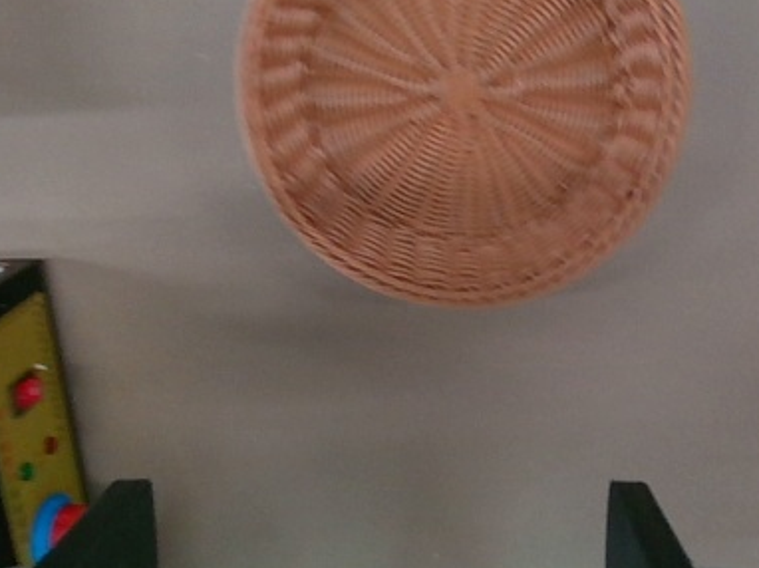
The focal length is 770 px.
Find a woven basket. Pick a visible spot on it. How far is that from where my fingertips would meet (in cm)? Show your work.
Where the fingertips would meet: at (387, 493), depth ~ 16.3 cm
Woven basket: at (467, 72), depth ~ 53.8 cm
Ahead = object depth - fingertip depth = 53.8 - 16.3 = 37.5 cm
Right of the fingertips ~ 2.8 cm
Down from the fingertips ~ -17.4 cm
Straight-line distance = sqrt(ahead**2 + right**2 + down**2) = sqrt(37.5**2 + 2.8**2 + (-17.4)**2) = 41.4 cm
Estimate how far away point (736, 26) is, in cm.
54.1
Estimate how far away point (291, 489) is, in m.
0.658
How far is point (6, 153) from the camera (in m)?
0.577
